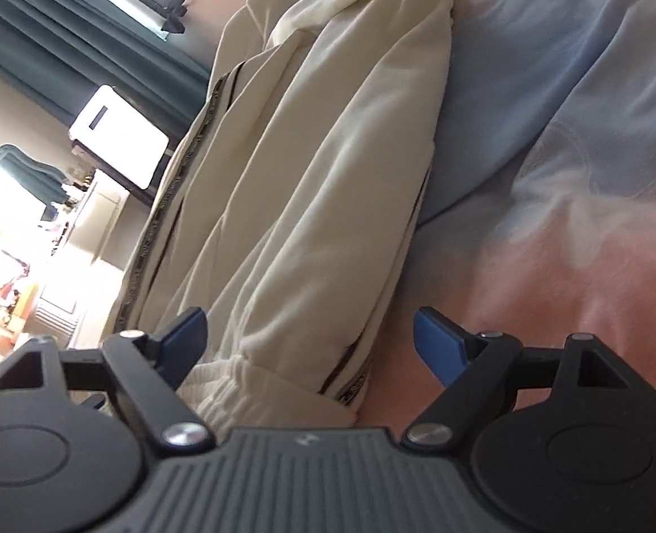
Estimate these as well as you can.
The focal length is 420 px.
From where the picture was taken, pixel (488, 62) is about 24.2cm away.
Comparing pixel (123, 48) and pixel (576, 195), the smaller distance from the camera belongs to pixel (576, 195).
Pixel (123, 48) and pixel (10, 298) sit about 119.3cm from each other.
